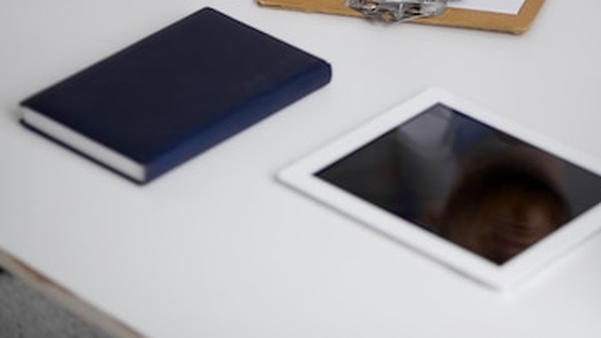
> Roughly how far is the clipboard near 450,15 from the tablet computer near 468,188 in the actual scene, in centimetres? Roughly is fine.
The distance is about 24 centimetres.
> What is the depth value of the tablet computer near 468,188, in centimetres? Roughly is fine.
Somewhere near 183 centimetres.
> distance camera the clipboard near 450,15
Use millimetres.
2022 millimetres.
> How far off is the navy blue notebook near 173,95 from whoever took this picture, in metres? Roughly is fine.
Somewhere near 1.89 metres.
